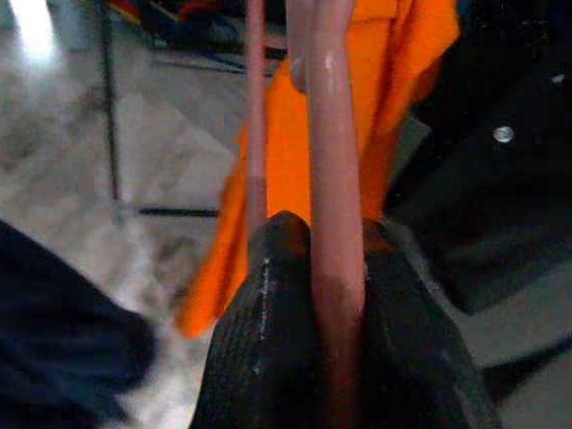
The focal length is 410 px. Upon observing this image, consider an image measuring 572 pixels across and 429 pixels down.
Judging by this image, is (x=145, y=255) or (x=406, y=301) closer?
(x=406, y=301)

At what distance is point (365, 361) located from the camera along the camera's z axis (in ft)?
0.20

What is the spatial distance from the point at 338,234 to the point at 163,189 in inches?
38.79

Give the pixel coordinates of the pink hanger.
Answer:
(334, 185)

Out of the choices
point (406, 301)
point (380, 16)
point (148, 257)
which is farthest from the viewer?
point (148, 257)

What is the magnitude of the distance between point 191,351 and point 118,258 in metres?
0.26

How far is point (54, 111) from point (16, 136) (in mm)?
125

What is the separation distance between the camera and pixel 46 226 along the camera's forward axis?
87.2cm

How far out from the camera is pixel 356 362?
0.203ft

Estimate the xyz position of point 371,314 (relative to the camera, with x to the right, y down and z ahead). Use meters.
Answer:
(0.013, 0.015, 0.061)

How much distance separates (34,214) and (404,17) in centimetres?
88.4

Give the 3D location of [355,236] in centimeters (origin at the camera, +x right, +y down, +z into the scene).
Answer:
(1.1, 0.4, 6.5)

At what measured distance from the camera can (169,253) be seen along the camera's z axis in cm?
88.8

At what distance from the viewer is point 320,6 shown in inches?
2.87

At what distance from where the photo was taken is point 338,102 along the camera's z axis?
0.07m

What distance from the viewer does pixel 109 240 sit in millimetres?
878

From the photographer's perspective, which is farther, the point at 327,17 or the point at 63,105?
the point at 63,105

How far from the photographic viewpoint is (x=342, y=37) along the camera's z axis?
0.239 feet
